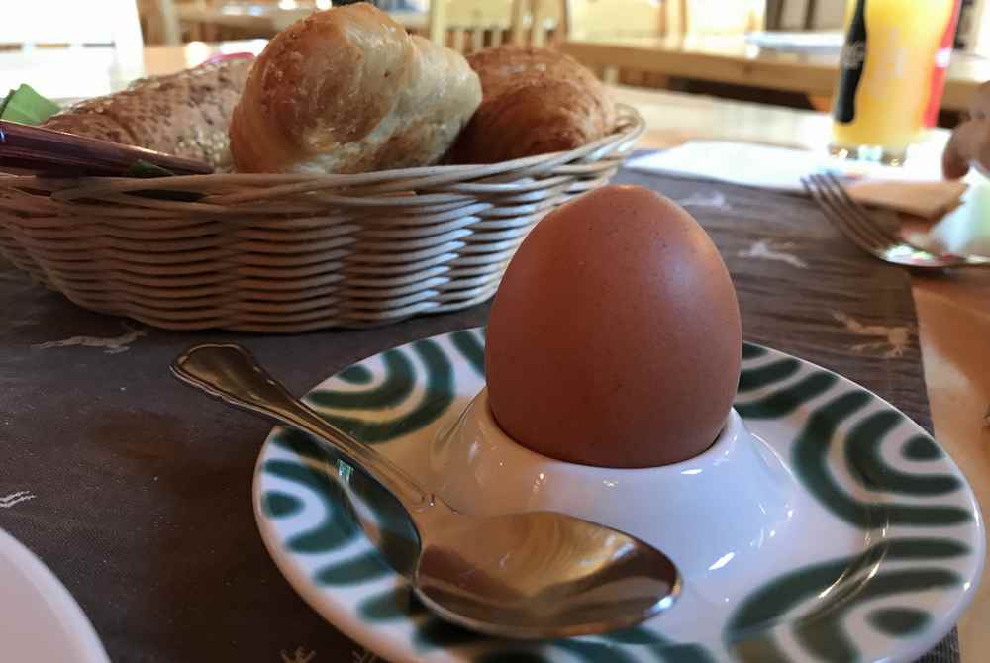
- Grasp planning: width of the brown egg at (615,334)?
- 4.8 cm
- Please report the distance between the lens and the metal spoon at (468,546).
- 22.8 cm
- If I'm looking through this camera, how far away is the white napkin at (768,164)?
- 58.2 cm
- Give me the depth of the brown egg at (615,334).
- 24.2 cm
